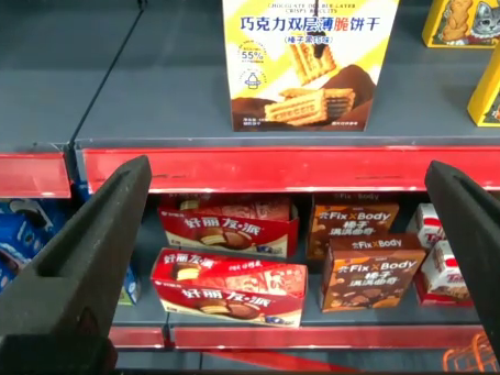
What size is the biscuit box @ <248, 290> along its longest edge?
about 0.223 metres

